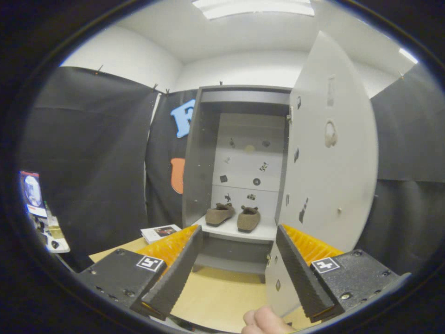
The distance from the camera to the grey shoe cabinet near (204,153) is twenty-seven inches.
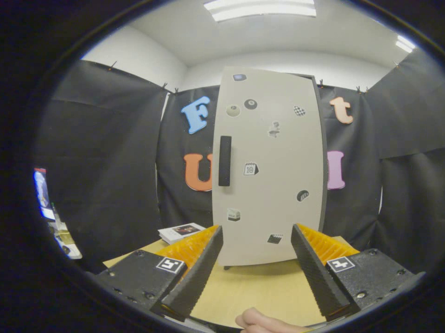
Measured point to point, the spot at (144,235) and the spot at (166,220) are eleven inches apart.
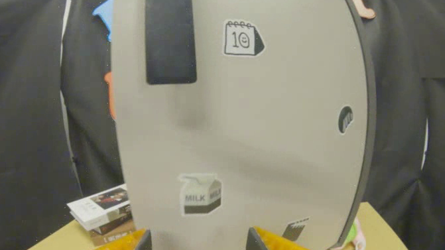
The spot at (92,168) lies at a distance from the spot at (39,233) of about twenty-one inches.
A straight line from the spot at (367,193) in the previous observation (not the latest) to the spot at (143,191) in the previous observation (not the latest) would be sixty-nine inches long.
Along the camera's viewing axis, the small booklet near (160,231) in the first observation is thirty-two inches out.
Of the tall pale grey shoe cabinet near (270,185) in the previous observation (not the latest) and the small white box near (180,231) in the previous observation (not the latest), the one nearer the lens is the tall pale grey shoe cabinet.
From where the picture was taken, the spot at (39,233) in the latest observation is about twenty-four inches away.
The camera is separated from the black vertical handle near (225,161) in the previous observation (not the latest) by seventeen inches.
